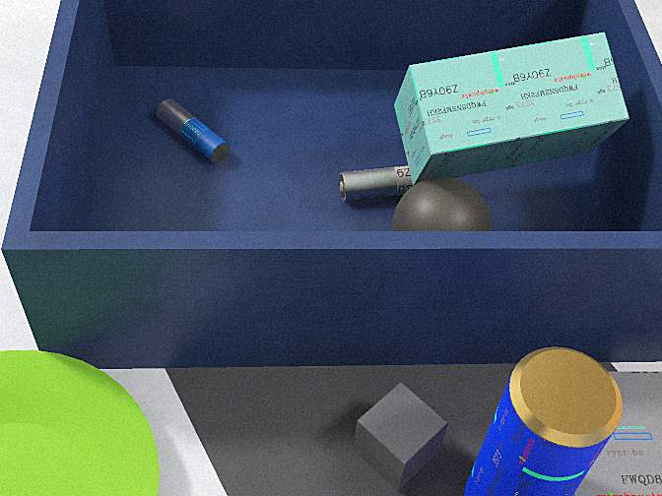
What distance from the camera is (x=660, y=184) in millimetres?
564

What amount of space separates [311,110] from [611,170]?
23.7 cm

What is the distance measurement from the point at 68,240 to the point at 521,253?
0.797 feet

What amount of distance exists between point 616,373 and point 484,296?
0.356 ft

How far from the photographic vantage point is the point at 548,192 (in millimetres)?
671

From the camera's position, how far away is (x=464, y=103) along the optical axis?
1.811ft

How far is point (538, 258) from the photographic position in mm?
489

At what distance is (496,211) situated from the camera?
0.656 metres

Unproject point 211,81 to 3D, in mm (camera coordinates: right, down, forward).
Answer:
(-98, -137, 729)

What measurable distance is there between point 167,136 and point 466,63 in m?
0.249

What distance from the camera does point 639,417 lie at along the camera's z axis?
0.533 metres

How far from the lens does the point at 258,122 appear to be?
0.701 m

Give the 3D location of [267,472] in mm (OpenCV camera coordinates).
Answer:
(-37, 132, 520)

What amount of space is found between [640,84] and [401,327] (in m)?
0.236

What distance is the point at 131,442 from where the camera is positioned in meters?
0.509

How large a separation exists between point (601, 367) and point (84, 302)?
28.1 centimetres

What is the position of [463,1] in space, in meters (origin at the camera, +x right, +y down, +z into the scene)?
(0.105, -0.195, 0.699)

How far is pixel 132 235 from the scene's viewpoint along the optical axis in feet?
1.551
